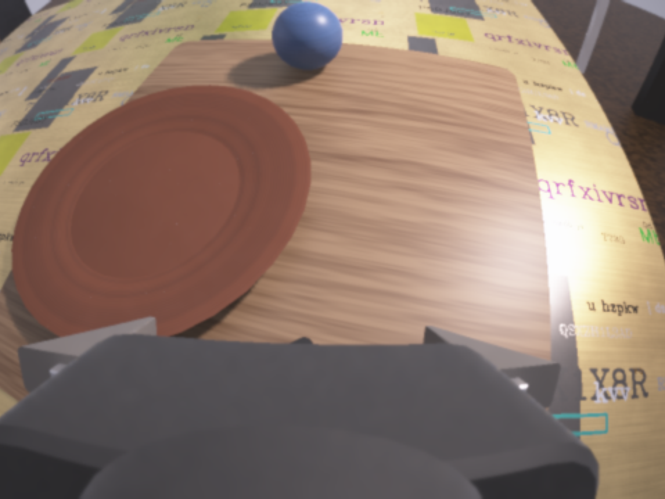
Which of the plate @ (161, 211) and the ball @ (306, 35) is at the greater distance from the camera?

the ball

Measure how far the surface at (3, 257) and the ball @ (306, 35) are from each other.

32.3 centimeters

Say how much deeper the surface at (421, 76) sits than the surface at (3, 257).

9.4 centimeters

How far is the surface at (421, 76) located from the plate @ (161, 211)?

26.2 centimeters

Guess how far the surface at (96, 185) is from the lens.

27.0 centimeters

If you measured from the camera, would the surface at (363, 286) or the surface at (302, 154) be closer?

the surface at (363, 286)

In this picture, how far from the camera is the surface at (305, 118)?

30.5 centimeters

